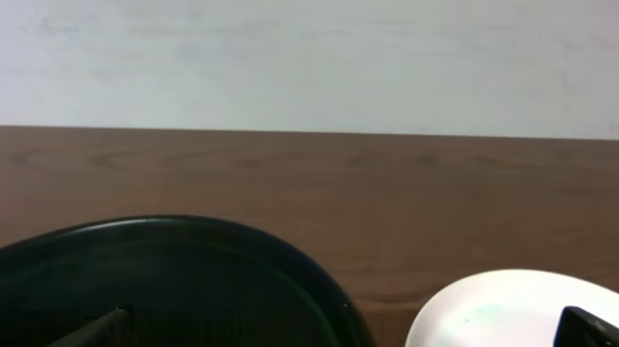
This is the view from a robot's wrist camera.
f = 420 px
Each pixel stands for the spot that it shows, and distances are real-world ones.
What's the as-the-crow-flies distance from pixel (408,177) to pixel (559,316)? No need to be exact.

Approximately 240 mm.

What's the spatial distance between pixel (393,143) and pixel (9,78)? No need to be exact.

Approximately 557 mm.

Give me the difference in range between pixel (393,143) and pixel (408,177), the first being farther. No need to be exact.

Approximately 87 mm.

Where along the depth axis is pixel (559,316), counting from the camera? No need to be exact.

Approximately 287 mm.

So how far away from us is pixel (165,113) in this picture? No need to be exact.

Approximately 634 mm.

